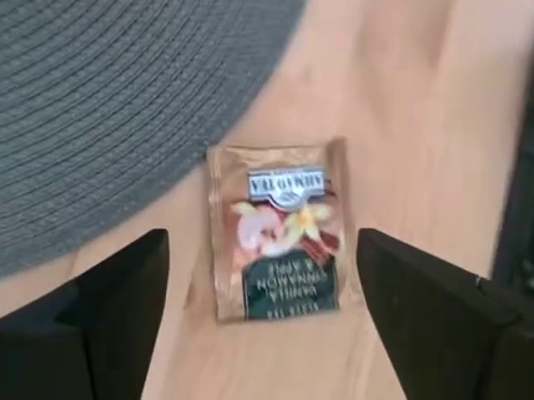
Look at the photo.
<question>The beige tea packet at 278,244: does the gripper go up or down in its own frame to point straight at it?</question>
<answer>Down</answer>
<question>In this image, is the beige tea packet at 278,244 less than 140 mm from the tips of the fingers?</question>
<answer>Yep</answer>
